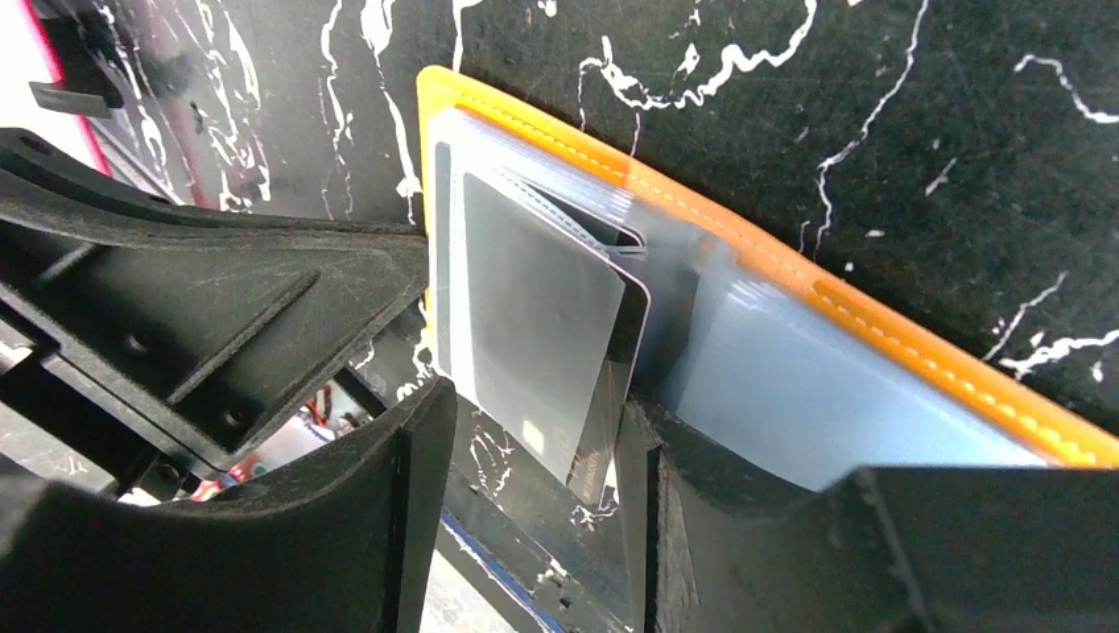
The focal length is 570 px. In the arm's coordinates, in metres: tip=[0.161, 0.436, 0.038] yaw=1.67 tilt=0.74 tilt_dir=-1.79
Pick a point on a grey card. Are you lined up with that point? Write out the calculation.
Grey card: pixel (541, 330)
Spot straight below the gripper: (532, 387)
Gap right in the picture ≈ 0.003 m
Gap up in the picture ≈ 0.021 m
Picture right, in the arm's axes = (cos(yaw), sin(yaw)) = (cos(1.67), sin(1.67)) = (-0.099, 0.995)
Picture up, in the arm's axes = (-sin(yaw), cos(yaw)) = (-0.995, -0.099)
Move = gap right · picture right + gap up · picture up = 0.003 · (-0.099, 0.995) + 0.021 · (-0.995, -0.099) = (-0.021, 0.001) m
Target = tip + move = (0.161, 0.436) + (-0.021, 0.001) = (0.140, 0.437) m
Length of the move = √((-0.021)² + 0.001²) = 0.021 m
Lined up (within 0.02 m)? 0.021 ≥ 0.02, so no
